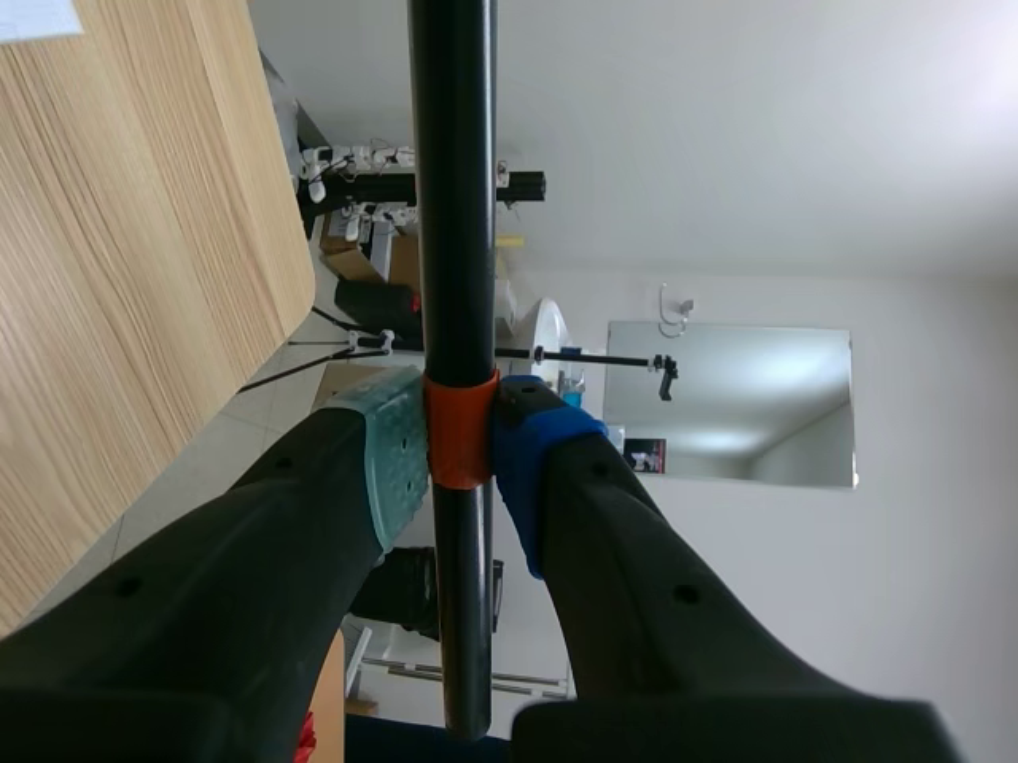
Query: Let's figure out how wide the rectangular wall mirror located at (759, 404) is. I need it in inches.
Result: 23.3
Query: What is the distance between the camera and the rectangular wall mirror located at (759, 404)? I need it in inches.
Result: 95.2
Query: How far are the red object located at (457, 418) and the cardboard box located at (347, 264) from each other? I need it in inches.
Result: 89.1
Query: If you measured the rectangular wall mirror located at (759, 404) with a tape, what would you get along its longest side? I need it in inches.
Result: 36.8
